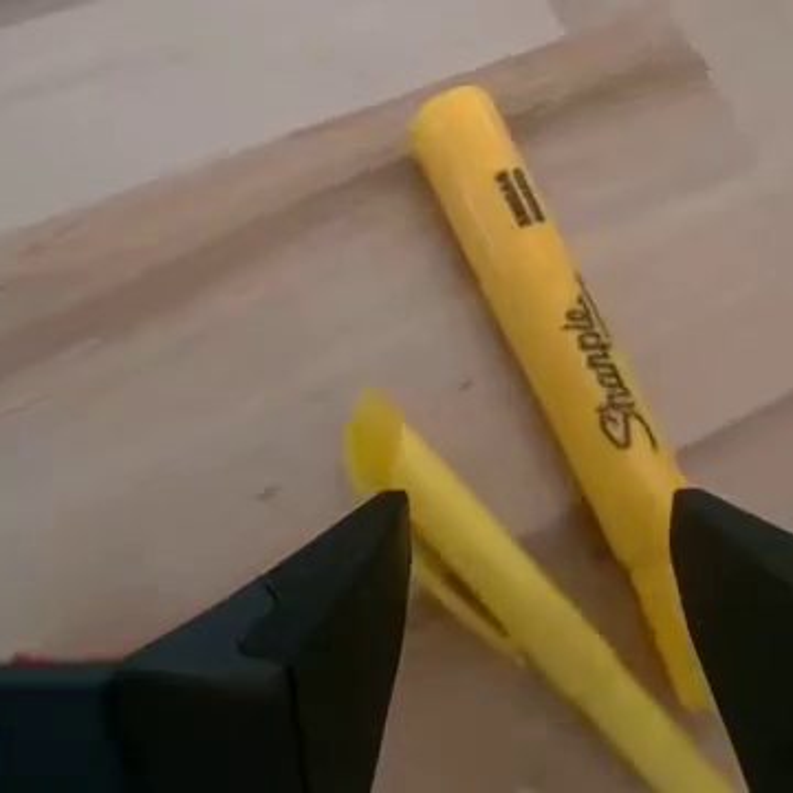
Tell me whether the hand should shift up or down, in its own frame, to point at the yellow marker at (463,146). up
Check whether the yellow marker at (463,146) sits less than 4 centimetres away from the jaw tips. no
